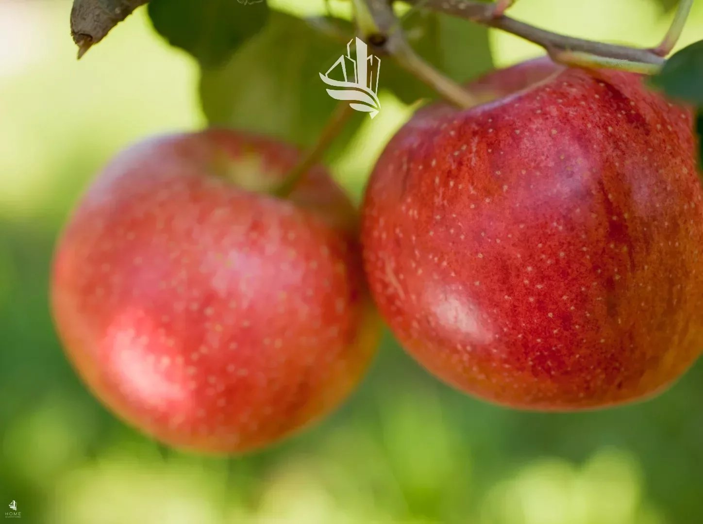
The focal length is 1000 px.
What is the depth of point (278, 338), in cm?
22.7
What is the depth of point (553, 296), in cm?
18.8
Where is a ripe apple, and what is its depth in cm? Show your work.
Position in the image: (214, 293)
Opposite edges: (99, 177), (329, 408)
Apparent span = sqrt((329 - 99)^2 + (408 - 177)^2) = 326 px
True span ≈ 7.6 cm
Distance from the camera = focal length * true span / apparent span = 1000 * 7.6 / 326 = 23.3 cm
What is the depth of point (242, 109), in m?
0.271
